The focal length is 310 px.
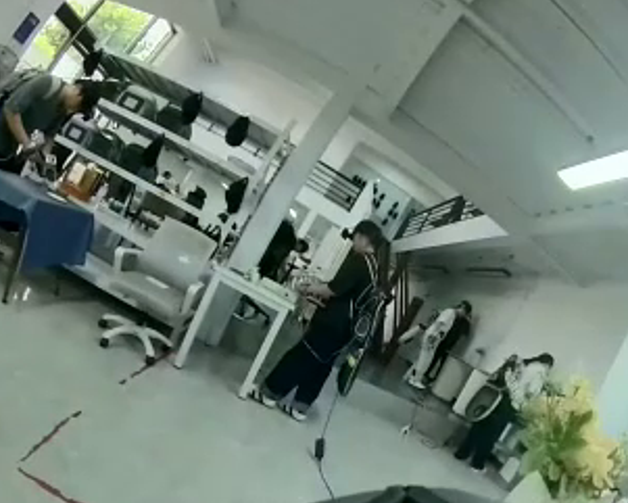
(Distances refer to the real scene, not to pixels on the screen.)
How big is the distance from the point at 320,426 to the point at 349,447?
279 millimetres

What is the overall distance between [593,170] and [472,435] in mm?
2634

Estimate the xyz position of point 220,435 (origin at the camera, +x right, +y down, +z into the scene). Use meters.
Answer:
(-0.549, 0.943, 1.517)

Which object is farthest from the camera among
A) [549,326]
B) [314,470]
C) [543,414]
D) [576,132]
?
[549,326]

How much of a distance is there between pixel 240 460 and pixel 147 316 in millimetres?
1607

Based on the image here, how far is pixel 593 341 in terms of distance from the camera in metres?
2.45

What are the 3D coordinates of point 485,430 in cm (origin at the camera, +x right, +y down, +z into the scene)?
(163.6, 173.4, 240.9)

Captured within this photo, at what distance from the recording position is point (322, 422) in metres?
2.22

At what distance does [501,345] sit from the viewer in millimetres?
3761

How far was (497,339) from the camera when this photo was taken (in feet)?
12.85

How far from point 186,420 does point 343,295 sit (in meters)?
1.23

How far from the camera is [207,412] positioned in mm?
1696

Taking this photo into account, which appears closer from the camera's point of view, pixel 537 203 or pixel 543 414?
pixel 543 414

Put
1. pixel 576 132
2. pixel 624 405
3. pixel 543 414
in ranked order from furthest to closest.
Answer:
pixel 624 405
pixel 576 132
pixel 543 414

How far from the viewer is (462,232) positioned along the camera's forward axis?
438.2cm

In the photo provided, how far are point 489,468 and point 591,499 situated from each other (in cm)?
347.6

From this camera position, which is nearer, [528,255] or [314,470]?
[314,470]

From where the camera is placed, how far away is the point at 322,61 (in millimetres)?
3044

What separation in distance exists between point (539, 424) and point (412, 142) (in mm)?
3173

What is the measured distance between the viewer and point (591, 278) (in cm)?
294.2

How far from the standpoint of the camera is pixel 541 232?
2771 millimetres

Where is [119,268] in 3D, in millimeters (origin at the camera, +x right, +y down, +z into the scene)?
(-1258, 59, 2005)
